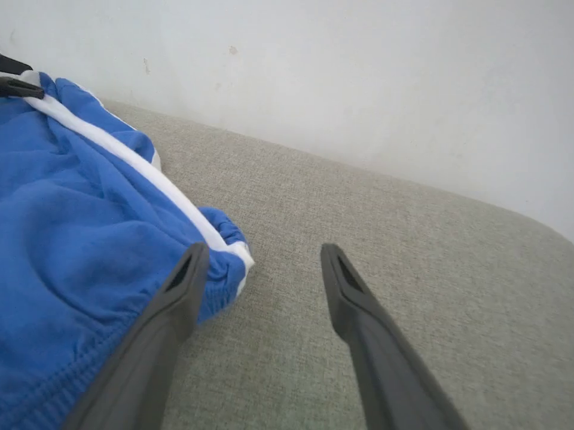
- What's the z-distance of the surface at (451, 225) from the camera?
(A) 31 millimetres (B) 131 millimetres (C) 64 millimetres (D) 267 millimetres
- (D)
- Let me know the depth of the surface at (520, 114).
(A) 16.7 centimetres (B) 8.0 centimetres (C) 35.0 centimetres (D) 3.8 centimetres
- (C)
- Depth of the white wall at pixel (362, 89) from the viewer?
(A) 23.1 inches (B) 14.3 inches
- (B)
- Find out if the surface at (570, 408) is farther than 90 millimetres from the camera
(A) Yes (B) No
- (A)
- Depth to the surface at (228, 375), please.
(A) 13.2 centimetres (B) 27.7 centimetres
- (A)
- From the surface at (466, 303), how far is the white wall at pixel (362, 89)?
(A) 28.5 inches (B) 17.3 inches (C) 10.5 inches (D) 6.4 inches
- (C)
